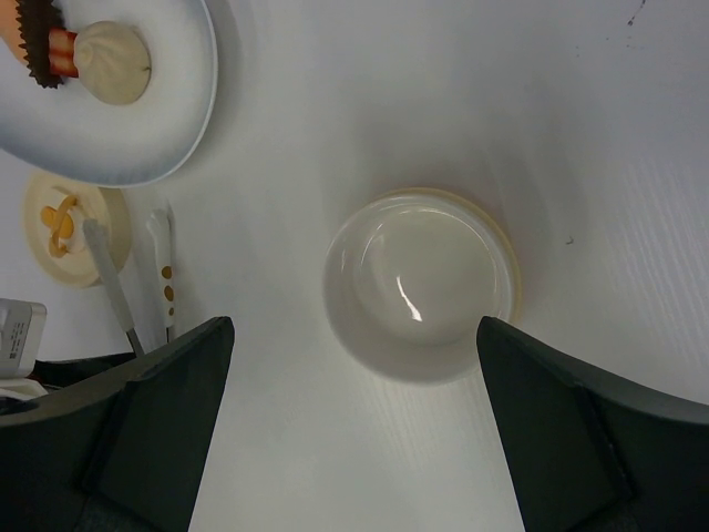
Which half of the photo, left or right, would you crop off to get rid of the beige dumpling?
left
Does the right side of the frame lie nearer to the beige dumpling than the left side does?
no
